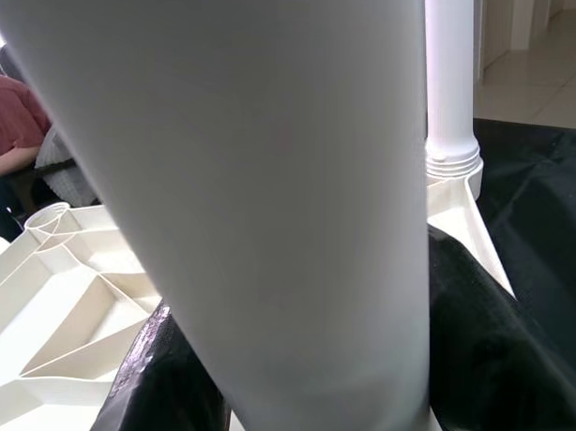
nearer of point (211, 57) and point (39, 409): point (211, 57)
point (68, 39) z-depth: 4.0 centimeters
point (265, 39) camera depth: 4.1 centimeters
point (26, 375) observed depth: 23.7 centimeters
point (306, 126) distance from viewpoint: 4.7 centimeters
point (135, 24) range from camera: 3.9 centimeters
